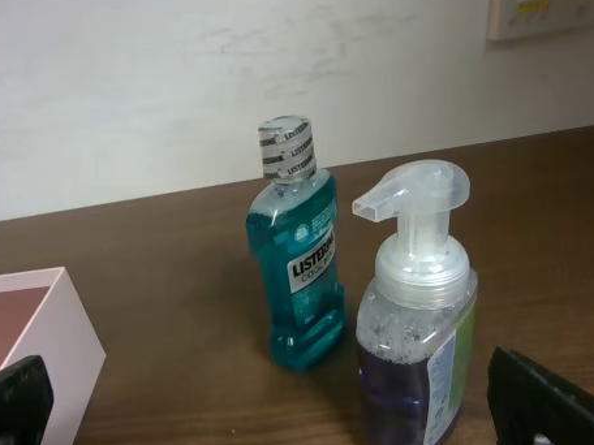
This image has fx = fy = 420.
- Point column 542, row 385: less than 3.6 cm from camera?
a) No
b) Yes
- a)
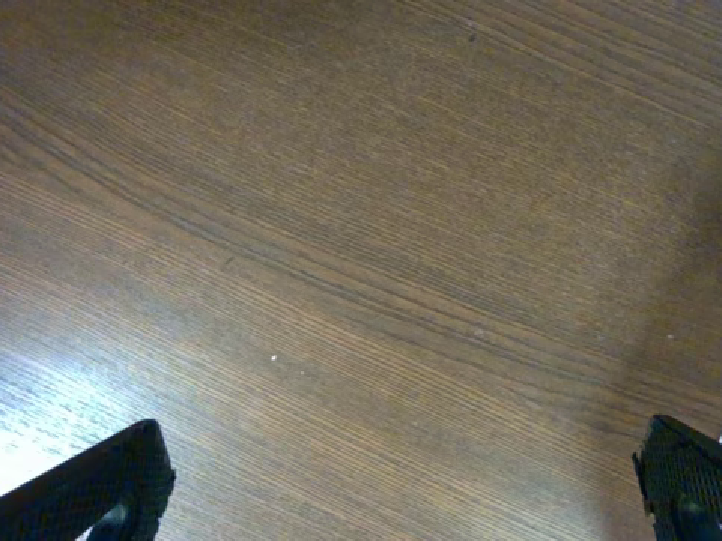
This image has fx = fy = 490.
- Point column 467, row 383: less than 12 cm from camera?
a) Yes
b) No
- b)
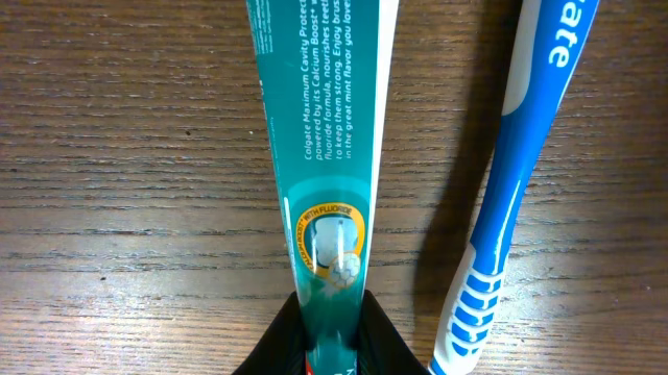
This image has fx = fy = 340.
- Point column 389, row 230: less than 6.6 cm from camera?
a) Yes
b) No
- b)
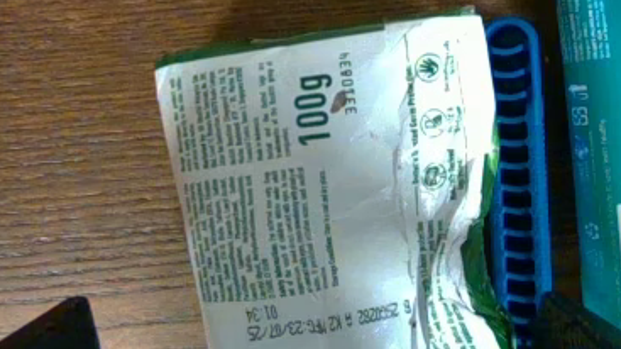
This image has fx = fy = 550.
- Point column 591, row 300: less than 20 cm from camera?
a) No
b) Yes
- b)
